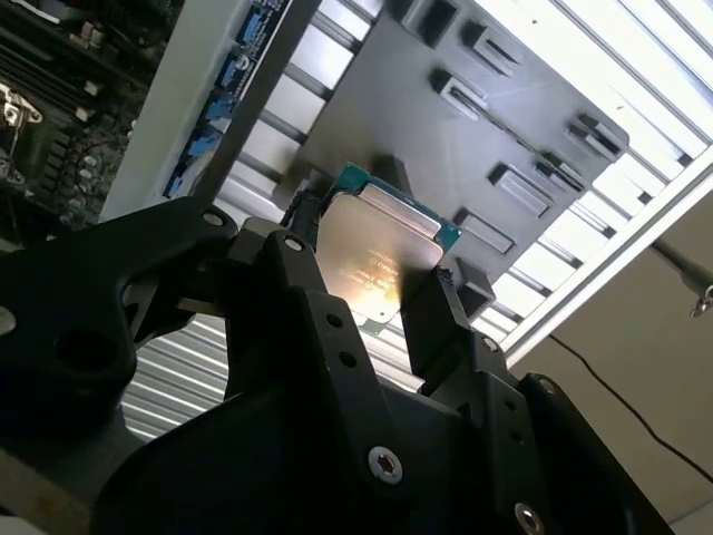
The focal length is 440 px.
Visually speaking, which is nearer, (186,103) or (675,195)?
(186,103)

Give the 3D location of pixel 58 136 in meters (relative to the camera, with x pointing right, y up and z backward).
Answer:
(-0.218, 0.095, -0.319)

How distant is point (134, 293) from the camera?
81mm

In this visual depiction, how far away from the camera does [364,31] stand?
0.311m

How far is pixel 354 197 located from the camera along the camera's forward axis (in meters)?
0.133

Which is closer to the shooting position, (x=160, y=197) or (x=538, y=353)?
(x=160, y=197)

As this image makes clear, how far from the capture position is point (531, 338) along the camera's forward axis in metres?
0.464

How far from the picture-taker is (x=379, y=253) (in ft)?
0.470

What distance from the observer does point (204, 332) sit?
454 millimetres

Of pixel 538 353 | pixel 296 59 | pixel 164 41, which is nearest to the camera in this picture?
pixel 164 41

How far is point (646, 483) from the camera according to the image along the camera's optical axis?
205.3 centimetres

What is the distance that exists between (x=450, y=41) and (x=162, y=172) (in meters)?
0.228

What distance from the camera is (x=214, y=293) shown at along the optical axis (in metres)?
0.102

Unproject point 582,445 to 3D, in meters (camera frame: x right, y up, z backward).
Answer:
(0.049, -0.039, -0.094)

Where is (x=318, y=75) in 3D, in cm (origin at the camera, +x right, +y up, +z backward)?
(-2.8, 14.2, -32.6)

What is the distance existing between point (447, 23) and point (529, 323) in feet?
1.000

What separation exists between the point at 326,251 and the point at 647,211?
369 mm

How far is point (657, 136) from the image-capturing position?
355 mm

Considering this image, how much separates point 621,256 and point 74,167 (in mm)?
480

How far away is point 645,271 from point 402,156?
135.8cm

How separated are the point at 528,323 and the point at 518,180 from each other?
6.67 inches

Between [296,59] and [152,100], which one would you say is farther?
[296,59]

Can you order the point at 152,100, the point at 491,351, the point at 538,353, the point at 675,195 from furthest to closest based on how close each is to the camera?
1. the point at 538,353
2. the point at 675,195
3. the point at 152,100
4. the point at 491,351
